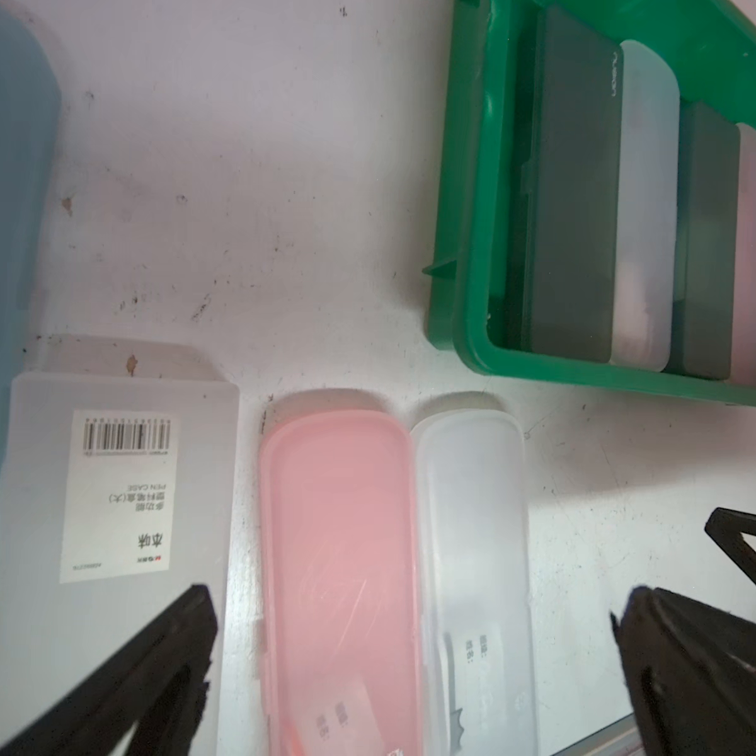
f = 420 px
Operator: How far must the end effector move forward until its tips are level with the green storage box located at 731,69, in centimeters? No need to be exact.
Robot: That'd be 31 centimeters.
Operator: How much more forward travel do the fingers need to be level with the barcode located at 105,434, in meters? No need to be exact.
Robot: 0.06 meters.
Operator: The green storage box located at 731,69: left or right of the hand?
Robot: Right, as far as I can tell.
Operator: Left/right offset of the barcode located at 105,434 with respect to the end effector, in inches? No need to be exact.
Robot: Roughly 4 inches left.
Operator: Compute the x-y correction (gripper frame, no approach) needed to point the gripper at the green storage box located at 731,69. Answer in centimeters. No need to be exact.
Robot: It's 24 centimeters right and 13 centimeters up in the gripper's frame.
